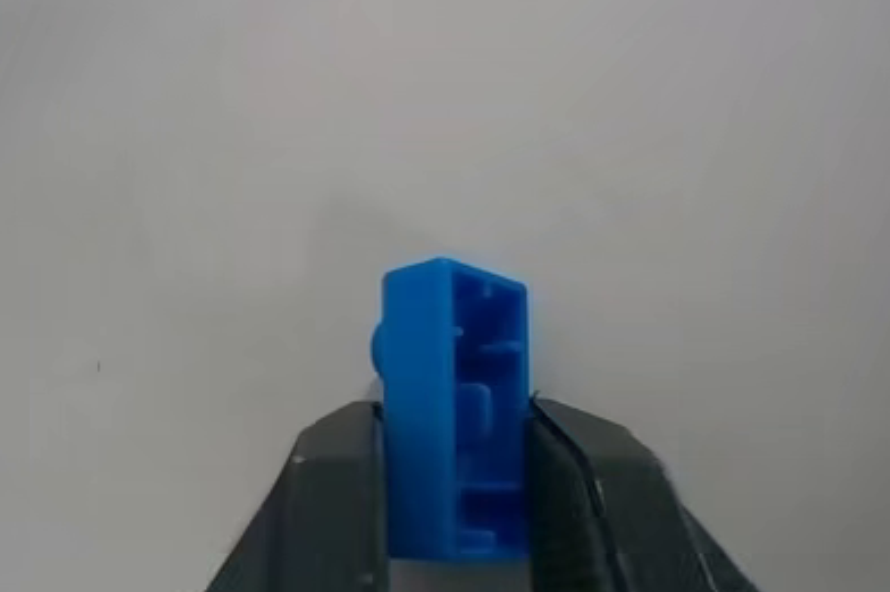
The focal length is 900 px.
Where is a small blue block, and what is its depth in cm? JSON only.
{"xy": [459, 373], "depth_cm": 10.1}
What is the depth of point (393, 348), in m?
0.097
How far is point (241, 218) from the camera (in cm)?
12.1
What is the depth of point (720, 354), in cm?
9.8
